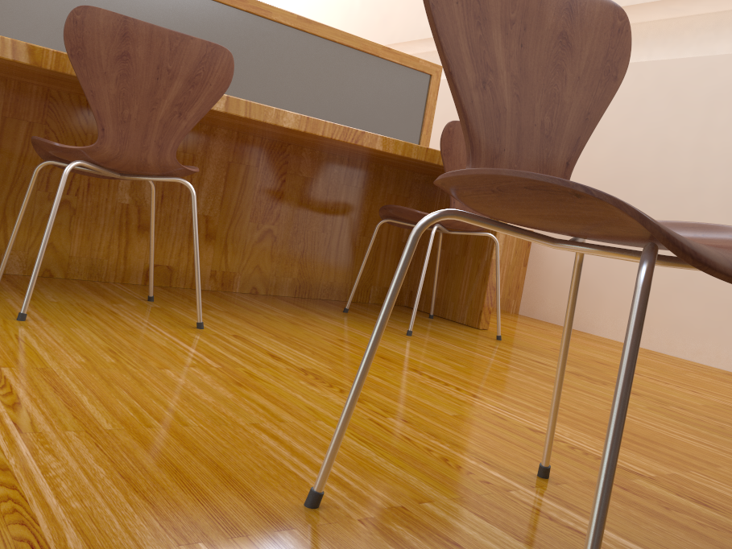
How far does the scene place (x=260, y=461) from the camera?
94 cm

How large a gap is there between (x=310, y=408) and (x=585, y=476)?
46cm

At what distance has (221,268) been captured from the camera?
2508 millimetres

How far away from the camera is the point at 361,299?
2.89 metres

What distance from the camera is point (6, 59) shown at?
1627 mm

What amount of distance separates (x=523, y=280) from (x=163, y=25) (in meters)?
2.04

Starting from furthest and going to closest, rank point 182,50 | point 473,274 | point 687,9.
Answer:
1. point 687,9
2. point 473,274
3. point 182,50

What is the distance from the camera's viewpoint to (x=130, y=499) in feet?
2.51

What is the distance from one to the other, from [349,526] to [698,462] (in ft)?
2.66

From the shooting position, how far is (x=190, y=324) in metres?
1.80

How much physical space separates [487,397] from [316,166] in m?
1.38

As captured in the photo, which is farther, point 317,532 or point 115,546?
point 317,532

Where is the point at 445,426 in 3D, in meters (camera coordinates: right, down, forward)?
(0.14, 0.27, 1.26)

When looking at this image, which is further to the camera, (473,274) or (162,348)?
(473,274)

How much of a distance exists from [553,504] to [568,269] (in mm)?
2454

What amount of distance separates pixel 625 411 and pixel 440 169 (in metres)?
2.08

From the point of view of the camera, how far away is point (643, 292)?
57cm

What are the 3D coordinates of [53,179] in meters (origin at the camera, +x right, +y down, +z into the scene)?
(-0.94, -0.28, 2.14)

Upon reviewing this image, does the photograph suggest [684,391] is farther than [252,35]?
No

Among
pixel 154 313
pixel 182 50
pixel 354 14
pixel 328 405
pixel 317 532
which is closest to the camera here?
pixel 317 532

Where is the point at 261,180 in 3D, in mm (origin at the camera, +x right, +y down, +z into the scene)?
(-373, -334, 2543)

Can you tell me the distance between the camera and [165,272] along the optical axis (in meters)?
2.39

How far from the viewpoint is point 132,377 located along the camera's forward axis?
48.6 inches
